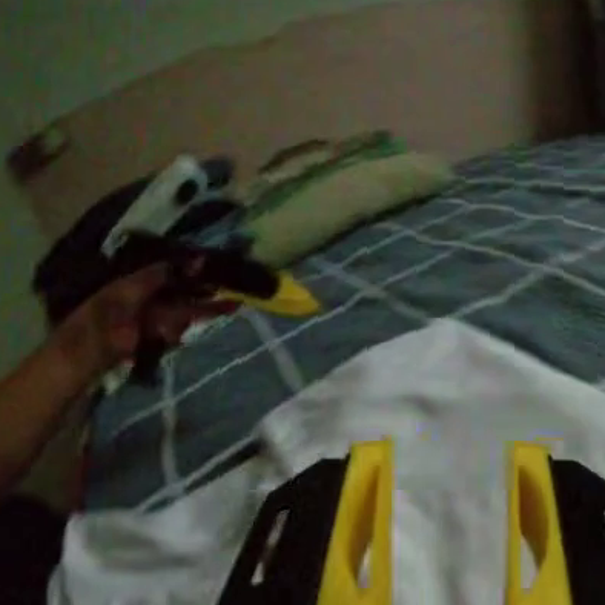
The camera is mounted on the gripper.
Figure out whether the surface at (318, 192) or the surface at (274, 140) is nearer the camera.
The surface at (318, 192).
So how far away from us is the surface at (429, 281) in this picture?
0.720 m.
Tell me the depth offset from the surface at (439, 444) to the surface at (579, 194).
0.540 m.
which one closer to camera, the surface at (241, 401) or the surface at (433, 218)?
The surface at (241, 401).
